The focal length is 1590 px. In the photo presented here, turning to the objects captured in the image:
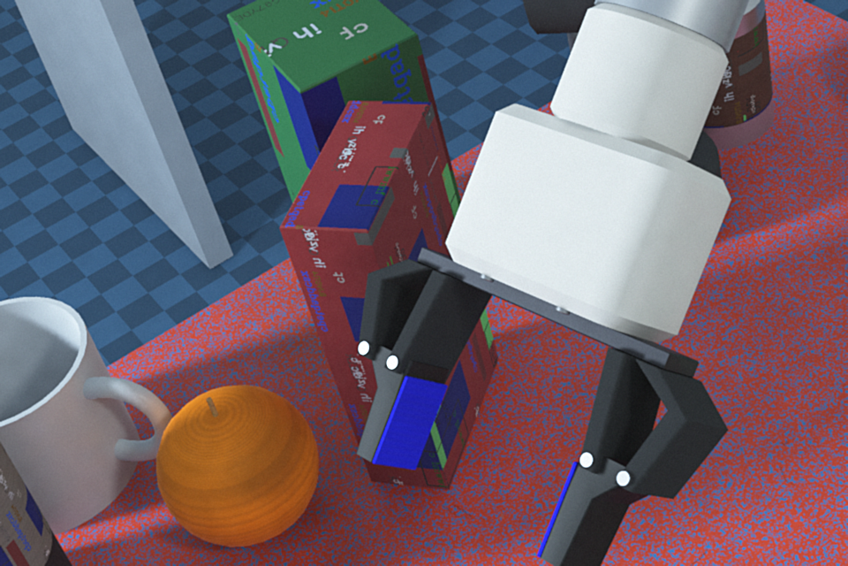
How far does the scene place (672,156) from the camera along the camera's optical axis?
0.508m

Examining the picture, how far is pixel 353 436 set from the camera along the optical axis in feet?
2.534

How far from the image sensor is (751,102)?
0.855 meters

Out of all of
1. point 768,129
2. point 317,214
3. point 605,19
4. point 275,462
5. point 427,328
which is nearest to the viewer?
point 605,19

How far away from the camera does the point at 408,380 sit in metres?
0.565

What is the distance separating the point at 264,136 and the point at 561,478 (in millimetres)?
1839

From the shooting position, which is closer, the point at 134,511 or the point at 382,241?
the point at 382,241

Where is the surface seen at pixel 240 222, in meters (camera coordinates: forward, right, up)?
(2.357, -0.272, 0.090)

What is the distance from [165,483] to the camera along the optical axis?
0.706 m

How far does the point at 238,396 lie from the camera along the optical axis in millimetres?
713

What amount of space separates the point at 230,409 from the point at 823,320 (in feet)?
0.940

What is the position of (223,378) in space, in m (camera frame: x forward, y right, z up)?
(0.823, -0.104, -0.050)

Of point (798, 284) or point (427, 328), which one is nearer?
point (427, 328)

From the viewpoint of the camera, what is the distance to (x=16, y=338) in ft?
2.617

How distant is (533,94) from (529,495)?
1761 mm

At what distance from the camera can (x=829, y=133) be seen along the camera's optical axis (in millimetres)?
863

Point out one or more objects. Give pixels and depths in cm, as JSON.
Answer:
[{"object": "box", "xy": [365, 229], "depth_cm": 63.0}]

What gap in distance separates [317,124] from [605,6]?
238 millimetres
